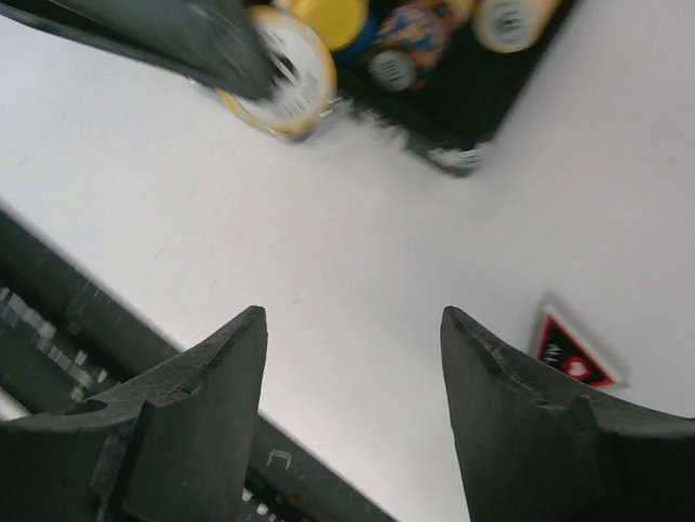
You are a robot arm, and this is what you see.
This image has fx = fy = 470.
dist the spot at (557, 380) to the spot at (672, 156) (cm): 29.2
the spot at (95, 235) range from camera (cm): 31.2
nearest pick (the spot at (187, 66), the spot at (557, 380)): spot at (557, 380)
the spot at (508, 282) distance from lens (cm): 29.5
